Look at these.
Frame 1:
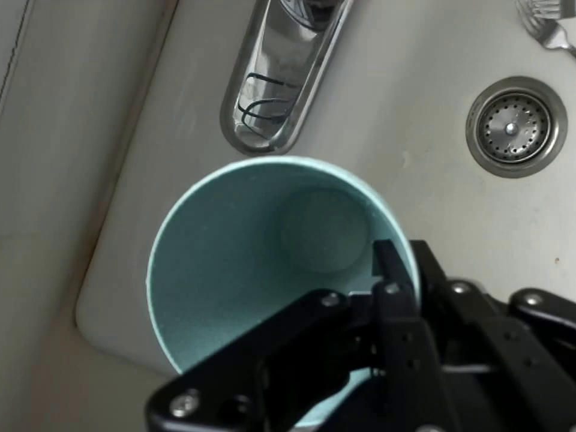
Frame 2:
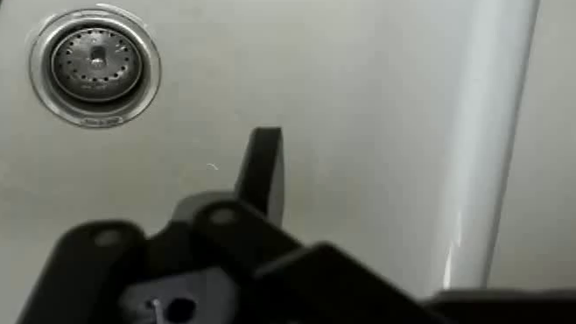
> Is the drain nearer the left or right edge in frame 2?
left
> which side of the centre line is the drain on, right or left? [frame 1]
right
